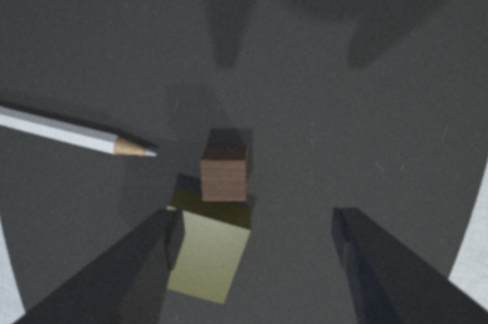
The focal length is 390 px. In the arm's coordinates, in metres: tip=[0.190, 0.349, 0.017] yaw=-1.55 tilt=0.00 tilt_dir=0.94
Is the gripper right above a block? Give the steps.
Block: pixel (224, 173)
Going straight down, the gripper lands at: (259, 142)
Gap right in the image ≈ -0.017 m
Gap up in the image ≈ -0.009 m
Image right, in the arm's axes = (cos(yaw), sin(yaw)) = (cos(-1.55), sin(-1.55)) = (0.021, -1.000)
Image up, in the arm's axes = (-sin(yaw), cos(yaw)) = (1.000, 0.021)
Move = gap right × image right + gap up × image up = -0.017 × (0.021, -1.000) + (-0.009) × (1.000, 0.021) = (-0.009, 0.017) m
Target = tip + move = (0.190, 0.349) + (-0.009, 0.017) = (0.181, 0.366) m
Distance to move = √((-0.009)² + 0.017²) = 0.019 m
Lined up (within 0.02 m)? 0.019 < 0.02, so yes
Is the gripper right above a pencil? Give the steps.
Pencil: pixel (53, 128)
Going straight down, the gripper lands at: (259, 142)
Gap right in the image ≈ -0.114 m
Gap up in the image ≈ 0.013 m
Image right, in the arm's axes = (cos(yaw), sin(yaw)) = (cos(-1.55), sin(-1.55)) = (0.021, -1.000)
Image up, in the arm's axes = (-sin(yaw), cos(yaw)) = (1.000, 0.021)
Move = gap right × image right + gap up × image up = -0.114 × (0.021, -1.000) + 0.013 × (1.000, 0.021) = (0.011, 0.114) m
Target = tip + move = (0.190, 0.349) + (0.011, 0.114) = (0.201, 0.463) m
Distance to move = √(0.011² + 0.114²) = 0.115 m
Lined up (within 0.02 m)? 0.115 ≥ 0.02, so no
